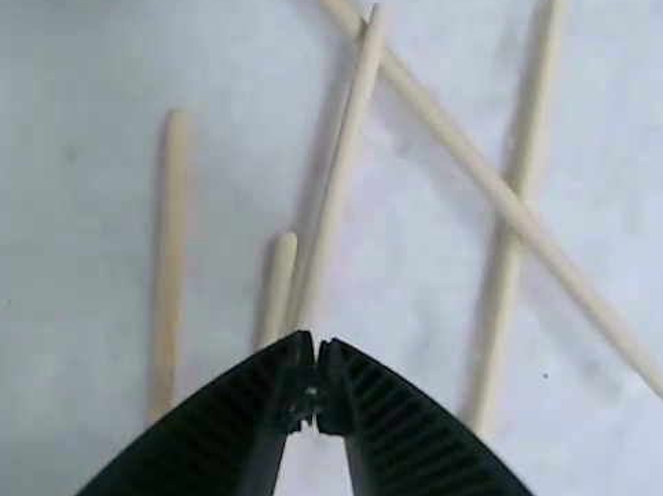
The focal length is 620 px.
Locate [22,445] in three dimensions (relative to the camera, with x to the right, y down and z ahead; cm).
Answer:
(-7.9, 5.1, 15.9)

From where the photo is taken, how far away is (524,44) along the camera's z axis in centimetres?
16.2

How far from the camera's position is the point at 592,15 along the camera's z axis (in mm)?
162

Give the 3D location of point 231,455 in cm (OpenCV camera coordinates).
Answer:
(-1.5, 3.1, 9.3)

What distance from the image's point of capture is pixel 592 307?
0.527ft

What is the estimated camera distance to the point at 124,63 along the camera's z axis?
162mm

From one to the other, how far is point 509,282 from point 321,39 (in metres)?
0.08

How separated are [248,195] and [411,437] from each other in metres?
0.08

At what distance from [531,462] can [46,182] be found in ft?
0.47

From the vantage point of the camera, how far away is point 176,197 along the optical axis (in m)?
0.16

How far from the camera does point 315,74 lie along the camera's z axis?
0.16 metres

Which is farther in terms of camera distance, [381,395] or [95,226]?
[95,226]

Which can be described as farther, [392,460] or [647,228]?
[647,228]

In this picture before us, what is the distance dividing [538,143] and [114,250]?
11.2 cm

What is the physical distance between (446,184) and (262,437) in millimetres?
88

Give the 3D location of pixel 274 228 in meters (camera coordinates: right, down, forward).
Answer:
(-0.015, -0.005, 0.161)

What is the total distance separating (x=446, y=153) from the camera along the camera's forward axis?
161mm

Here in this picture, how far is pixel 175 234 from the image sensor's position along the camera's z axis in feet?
0.53

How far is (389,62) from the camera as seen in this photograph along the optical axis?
0.16 meters

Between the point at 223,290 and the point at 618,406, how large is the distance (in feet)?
0.35
